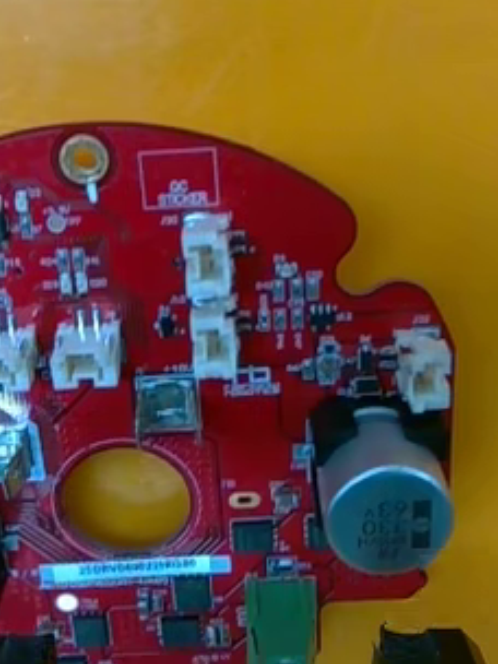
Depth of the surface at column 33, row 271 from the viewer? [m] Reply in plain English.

The distance between the lens and the surface at column 33, row 271 is 0.107 metres.

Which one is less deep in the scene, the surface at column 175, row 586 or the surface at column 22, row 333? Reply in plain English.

Between the surface at column 175, row 586 and the surface at column 22, row 333, the one more in the foreground is the surface at column 22, row 333.

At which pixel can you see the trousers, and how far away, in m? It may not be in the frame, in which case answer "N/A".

N/A

